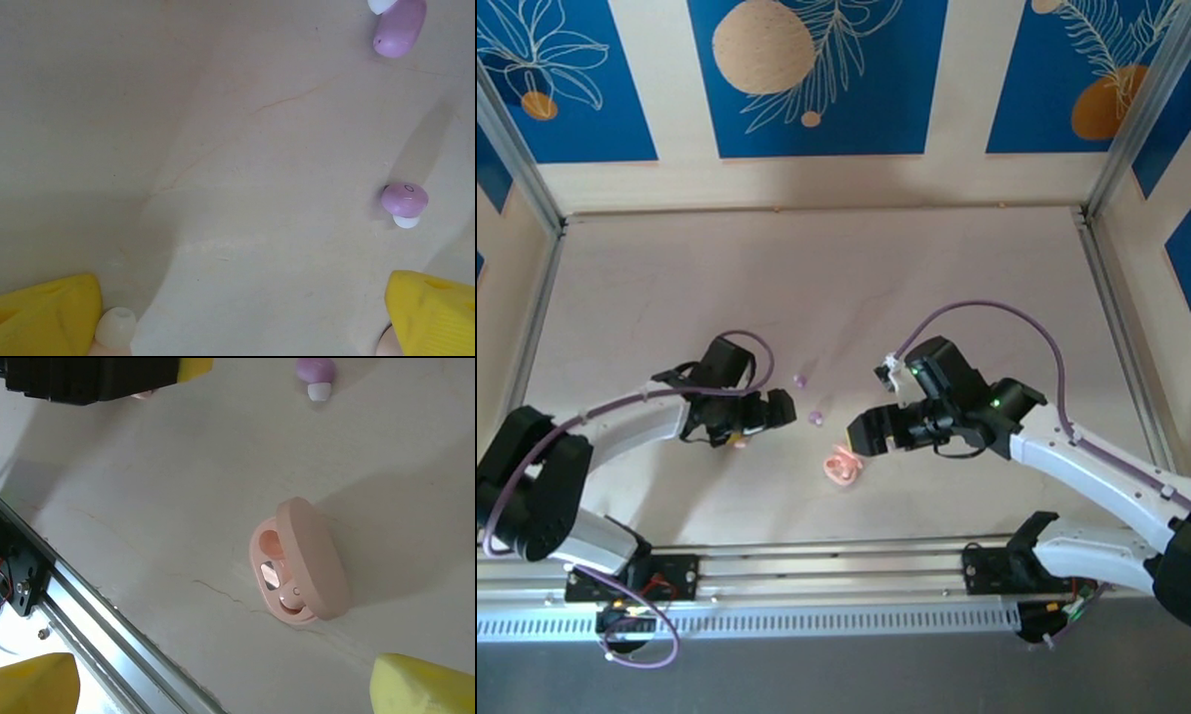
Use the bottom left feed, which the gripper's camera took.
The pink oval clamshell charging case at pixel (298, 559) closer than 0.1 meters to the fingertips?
yes
